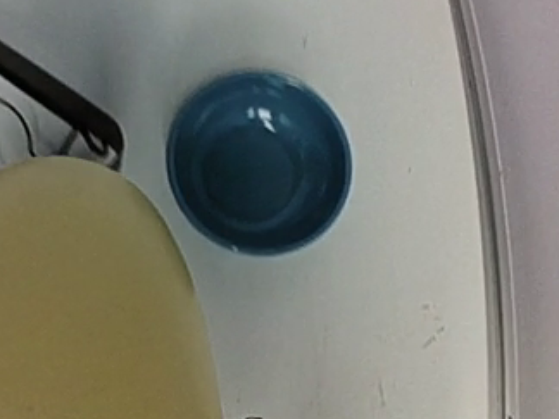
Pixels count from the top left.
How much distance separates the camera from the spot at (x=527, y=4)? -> 428 millimetres.
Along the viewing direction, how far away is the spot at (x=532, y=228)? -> 440 millimetres.
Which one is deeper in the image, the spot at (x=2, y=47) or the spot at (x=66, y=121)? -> The spot at (x=66, y=121).
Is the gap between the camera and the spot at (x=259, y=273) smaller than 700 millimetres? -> Yes.
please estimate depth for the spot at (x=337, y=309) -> 403 millimetres.
